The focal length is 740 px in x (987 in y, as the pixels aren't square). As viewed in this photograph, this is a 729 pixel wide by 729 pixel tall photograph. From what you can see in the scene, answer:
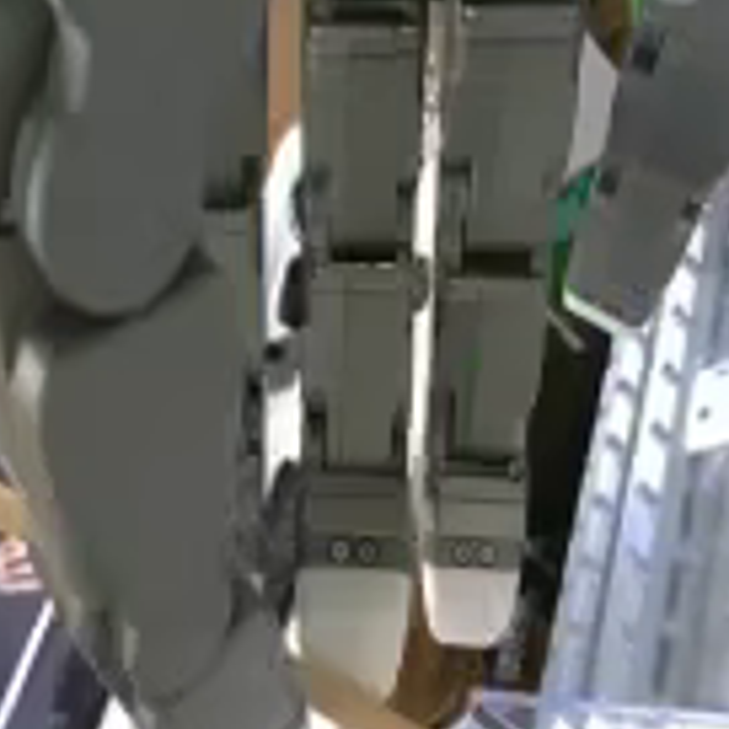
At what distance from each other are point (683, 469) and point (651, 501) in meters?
0.017

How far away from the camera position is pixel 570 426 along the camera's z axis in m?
0.968

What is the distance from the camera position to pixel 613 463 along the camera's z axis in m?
0.356

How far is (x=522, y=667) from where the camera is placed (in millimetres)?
1453

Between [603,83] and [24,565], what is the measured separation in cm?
83.1

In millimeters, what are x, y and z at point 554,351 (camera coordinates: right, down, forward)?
(252, -11, 1002)

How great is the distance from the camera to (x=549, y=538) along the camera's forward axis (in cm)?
101.3

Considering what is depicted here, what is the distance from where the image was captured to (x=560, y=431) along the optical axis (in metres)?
0.974

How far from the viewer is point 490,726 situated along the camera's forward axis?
0.889 feet

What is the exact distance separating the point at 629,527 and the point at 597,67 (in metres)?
0.708

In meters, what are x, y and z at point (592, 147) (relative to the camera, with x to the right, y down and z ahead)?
(0.275, -0.197, 0.932)

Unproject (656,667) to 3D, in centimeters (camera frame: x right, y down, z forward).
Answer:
(11.9, 9.3, 29.9)

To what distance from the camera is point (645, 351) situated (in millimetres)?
378

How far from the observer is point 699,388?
0.345 meters

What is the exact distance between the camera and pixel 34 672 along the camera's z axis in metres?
0.829
